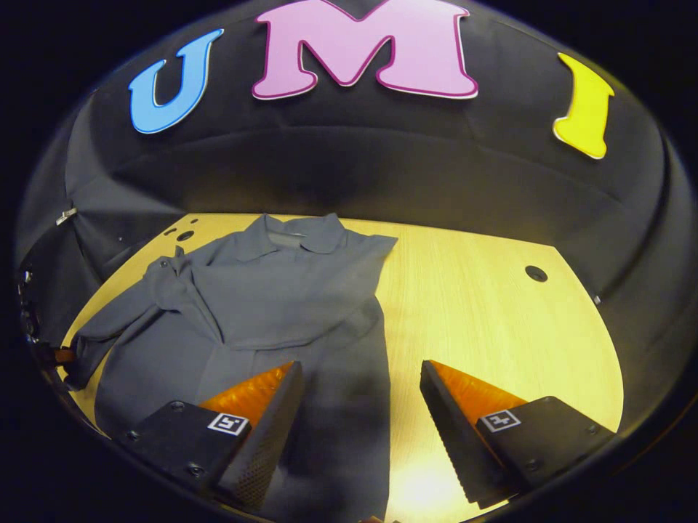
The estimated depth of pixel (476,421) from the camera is 6 cm.
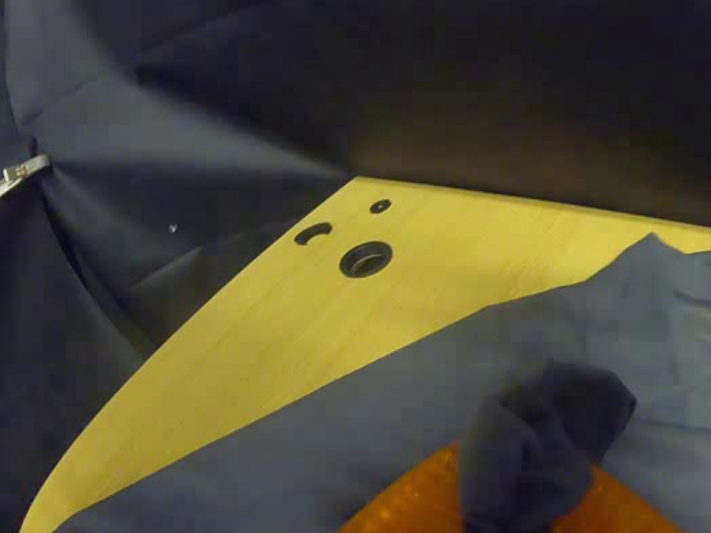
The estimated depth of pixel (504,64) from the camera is 25 cm.
